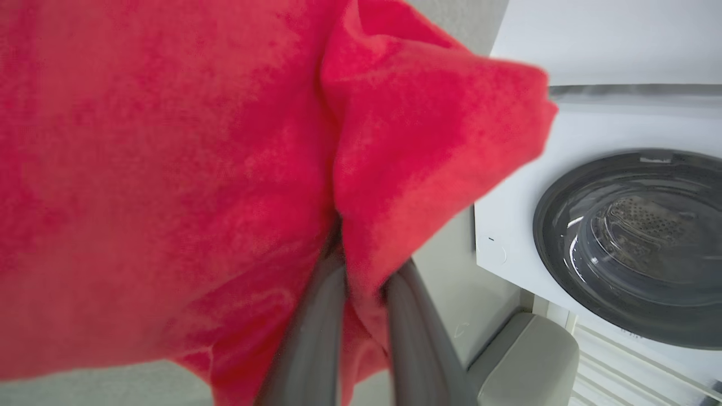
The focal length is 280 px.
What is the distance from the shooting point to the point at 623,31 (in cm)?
50.5

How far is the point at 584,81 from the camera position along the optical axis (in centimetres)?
67.8

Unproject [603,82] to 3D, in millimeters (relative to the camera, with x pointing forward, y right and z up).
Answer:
(658, 603, 291)

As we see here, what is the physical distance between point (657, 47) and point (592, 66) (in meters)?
0.131

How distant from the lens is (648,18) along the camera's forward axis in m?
0.457

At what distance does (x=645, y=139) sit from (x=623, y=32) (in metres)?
0.229

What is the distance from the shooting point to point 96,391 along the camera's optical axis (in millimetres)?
123

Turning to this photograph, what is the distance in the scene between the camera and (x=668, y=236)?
0.525m

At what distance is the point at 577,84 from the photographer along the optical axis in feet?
2.279

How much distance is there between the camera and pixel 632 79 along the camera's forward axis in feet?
1.993

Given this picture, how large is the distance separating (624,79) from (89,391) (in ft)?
3.196

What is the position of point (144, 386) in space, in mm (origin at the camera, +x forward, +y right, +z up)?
(136, -110, -96)

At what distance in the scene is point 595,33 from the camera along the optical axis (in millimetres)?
540

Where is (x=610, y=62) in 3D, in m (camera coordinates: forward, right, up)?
(0.589, 0.560, 0.306)

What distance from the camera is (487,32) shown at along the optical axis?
0.208 m
